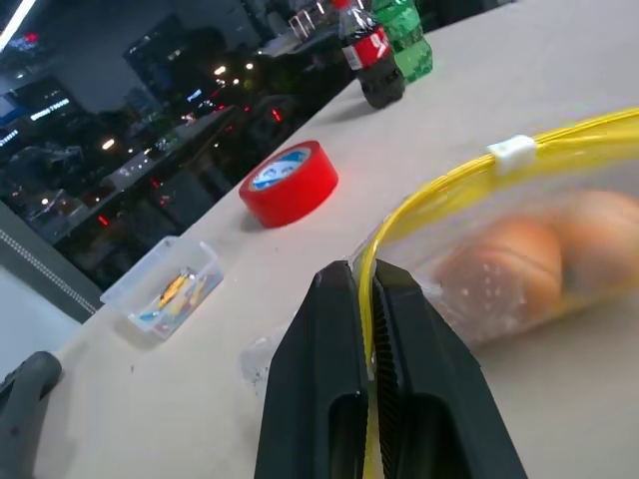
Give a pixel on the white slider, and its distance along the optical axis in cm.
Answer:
[512,152], 11.8 cm

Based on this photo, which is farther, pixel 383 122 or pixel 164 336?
pixel 383 122

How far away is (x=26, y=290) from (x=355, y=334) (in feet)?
2.50

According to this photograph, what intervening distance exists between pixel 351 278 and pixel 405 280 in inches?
0.44

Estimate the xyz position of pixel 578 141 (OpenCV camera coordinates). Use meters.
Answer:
(0.079, -0.031, 0.120)

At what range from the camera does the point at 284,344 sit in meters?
0.07

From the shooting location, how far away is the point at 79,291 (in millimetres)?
666

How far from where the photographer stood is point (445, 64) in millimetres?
550

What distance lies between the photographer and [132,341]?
398 mm

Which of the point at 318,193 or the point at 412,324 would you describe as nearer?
the point at 412,324

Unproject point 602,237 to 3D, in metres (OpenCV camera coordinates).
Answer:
(0.104, -0.002, 0.144)

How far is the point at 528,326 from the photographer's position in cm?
18.4

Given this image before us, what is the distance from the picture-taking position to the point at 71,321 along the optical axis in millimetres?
673

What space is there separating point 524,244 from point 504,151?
0.150 feet

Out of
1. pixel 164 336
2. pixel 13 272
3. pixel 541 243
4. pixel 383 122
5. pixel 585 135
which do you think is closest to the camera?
pixel 585 135

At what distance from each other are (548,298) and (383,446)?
0.11 metres

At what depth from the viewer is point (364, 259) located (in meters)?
0.09

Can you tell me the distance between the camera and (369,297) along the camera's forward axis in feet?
0.28
